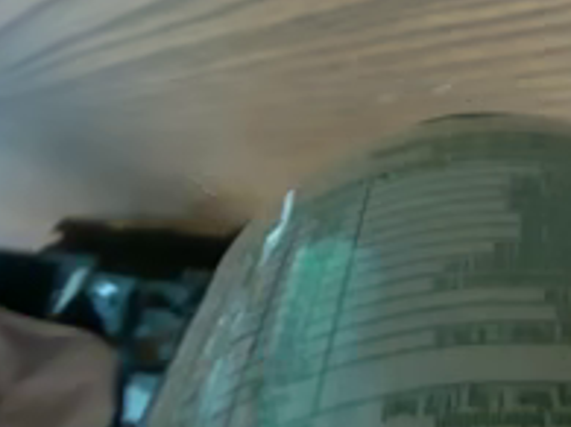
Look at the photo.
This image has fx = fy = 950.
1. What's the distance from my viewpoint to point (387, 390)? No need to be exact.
Close to 7 cm.
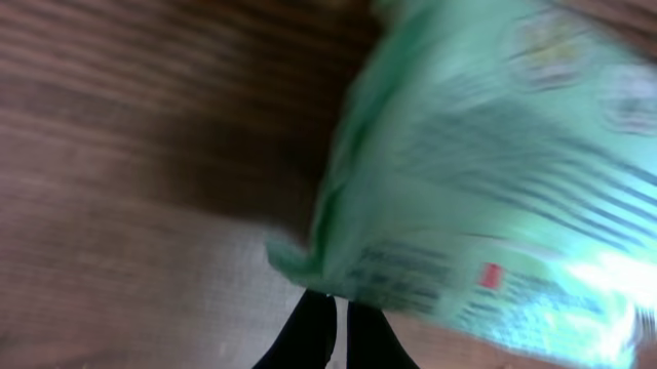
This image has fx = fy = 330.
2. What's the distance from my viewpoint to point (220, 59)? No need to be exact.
Close to 8 cm.
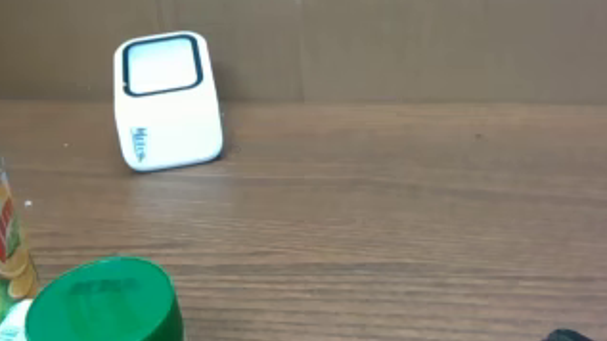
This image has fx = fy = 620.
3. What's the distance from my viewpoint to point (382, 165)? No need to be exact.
Close to 53 cm.
